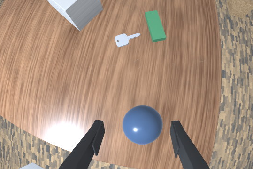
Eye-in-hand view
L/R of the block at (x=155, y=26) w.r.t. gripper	Right.
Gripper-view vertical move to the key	Up.
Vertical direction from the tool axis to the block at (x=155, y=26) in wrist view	Up.
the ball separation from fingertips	6.4 cm.
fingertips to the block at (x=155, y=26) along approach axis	19.3 cm.
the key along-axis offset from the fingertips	18.8 cm.
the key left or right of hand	Left.
